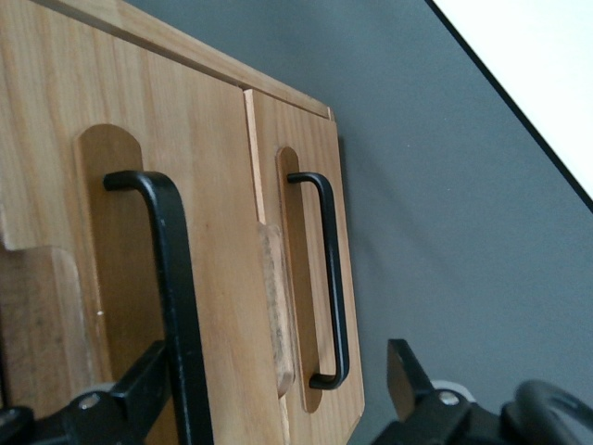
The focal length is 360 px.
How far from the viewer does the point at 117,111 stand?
15.8cm

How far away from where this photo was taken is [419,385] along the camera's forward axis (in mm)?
105

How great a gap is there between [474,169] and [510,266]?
9.7cm

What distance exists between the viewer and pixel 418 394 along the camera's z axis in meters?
0.102

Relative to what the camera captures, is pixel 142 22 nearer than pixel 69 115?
No

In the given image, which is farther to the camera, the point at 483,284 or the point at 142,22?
the point at 483,284

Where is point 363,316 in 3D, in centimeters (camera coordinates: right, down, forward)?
(7.1, 10.5, 40.1)

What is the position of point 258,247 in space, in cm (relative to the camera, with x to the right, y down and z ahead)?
(-2.9, 1.7, 24.5)

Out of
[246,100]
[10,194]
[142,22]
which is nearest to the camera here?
[10,194]

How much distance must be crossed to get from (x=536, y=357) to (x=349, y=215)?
223mm

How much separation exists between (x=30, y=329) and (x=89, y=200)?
0.167 ft

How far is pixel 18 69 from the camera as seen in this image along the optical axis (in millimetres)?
125

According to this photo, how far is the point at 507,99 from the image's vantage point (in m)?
0.316

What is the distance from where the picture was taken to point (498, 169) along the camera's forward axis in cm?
32.7

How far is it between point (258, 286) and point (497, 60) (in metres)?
0.287

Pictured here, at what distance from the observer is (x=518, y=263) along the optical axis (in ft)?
1.072

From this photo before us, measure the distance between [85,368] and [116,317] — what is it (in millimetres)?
21

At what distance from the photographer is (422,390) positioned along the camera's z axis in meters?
0.102

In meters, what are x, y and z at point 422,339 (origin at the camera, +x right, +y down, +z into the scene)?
(0.128, 0.123, 0.374)

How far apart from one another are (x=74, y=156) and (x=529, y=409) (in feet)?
0.561

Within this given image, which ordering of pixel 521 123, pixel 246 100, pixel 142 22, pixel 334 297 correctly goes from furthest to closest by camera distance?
pixel 521 123, pixel 334 297, pixel 246 100, pixel 142 22

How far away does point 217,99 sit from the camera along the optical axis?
0.219 metres

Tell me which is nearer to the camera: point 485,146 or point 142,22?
point 142,22
